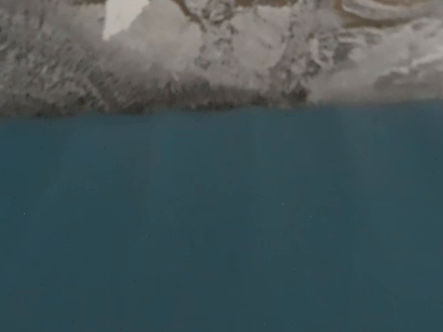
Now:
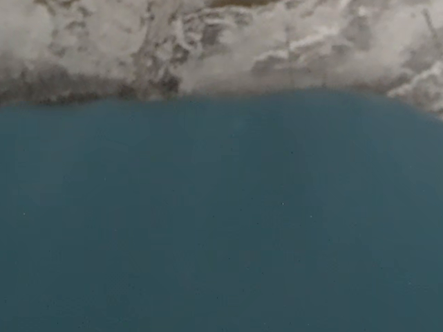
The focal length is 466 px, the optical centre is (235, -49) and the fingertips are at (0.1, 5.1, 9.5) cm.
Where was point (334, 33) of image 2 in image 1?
out of view
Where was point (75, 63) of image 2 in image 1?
[217, 75]
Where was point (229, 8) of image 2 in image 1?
[361, 29]
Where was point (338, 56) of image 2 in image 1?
out of view
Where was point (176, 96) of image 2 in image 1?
[304, 106]
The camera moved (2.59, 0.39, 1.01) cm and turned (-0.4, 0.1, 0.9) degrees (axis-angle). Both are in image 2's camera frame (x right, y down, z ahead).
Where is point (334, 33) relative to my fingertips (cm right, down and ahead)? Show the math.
In image 1: out of view, so can't triangulate
Depth: about 8.3 cm
Right of the camera = (x - centre x) * depth / focal length = (334 - 235) * 8.3 / 466 = 1.8 cm
Down from the camera = (y - centre y) * depth / focal length = (33 - (-49)) * 8.3 / 466 = 1.5 cm
From the fingertips = (right, down, depth) - fingertips = (1.8, 1.5, 8.3) - (0.1, 5.1, 9.5) = (1.7, -3.6, -1.2) cm
Between the fingers? no
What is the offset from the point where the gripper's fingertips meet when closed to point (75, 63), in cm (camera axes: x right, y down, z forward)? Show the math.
In image 1: (217, 75)
Lens distortion: small
Without the rotation = (217, 75) rotated by (0.4, -0.1, -0.9) degrees = (218, 72)
Shift in x = 218 - 75 = 143 px
Pixels from centre = 218 - 235 = -17 px
Depth = (focal length * move right - pixels from centre * move ahead) / shift = (466 * 2.59 - (-17) * 1.01) / 143 = (1206.94 - (-17.17)) / 143 = 1224.11 / 143 = 8.6 cm
Right of the camera: about -3.0 cm
Down from the camera: about 1.9 cm
From the fingertips = (right, down, depth) - fingertips = (-3.0, 1.9, 8.6) - (0.1, 5.1, 9.5) = (-3.1, -3.2, -0.9) cm
Between the fingers? no
